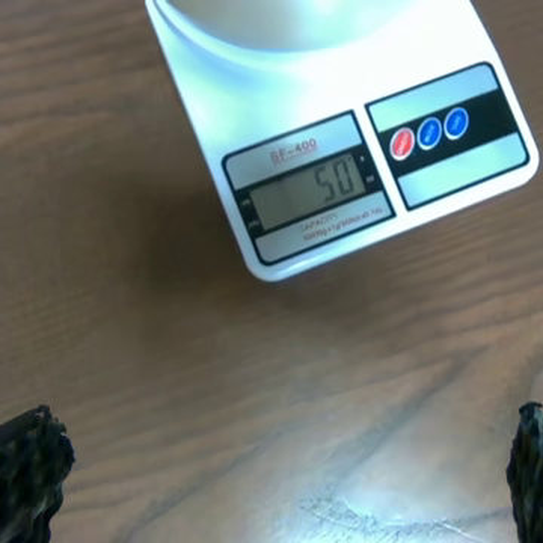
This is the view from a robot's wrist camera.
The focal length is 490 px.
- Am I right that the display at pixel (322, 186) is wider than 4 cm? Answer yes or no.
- no
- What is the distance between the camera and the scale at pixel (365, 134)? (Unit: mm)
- The distance from the camera to the scale at pixel (365, 134) is 232 mm.
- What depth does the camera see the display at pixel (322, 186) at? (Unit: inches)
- From the lens, the display at pixel (322, 186) is about 9.0 in away.
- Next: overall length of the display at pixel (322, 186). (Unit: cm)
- The physical length of the display at pixel (322, 186) comes to roughly 5.0 cm.
